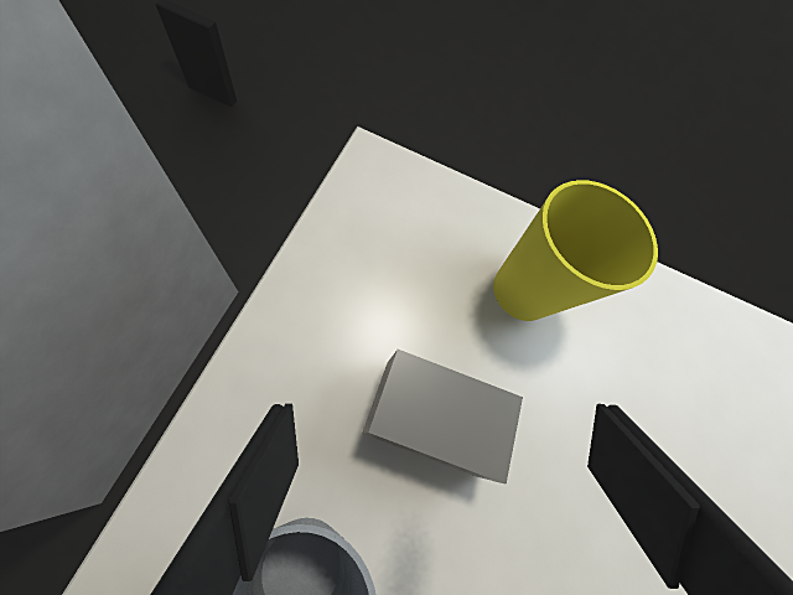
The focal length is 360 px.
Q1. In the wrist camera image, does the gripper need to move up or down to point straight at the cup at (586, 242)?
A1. up

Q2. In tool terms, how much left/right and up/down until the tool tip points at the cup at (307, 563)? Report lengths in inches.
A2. left: 2.8 in, down: 5.8 in

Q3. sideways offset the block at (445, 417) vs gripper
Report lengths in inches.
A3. right: 0.5 in

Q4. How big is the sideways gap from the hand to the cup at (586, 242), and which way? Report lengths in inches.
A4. right: 5.0 in

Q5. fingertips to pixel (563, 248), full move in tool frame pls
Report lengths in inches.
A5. right: 4.6 in, up: 1.2 in, forward: 8.1 in

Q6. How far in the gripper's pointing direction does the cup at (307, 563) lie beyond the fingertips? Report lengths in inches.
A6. 2.9 in

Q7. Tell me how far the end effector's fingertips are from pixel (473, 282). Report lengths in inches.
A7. 8.7 in

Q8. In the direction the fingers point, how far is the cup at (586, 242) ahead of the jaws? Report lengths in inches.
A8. 7.5 in

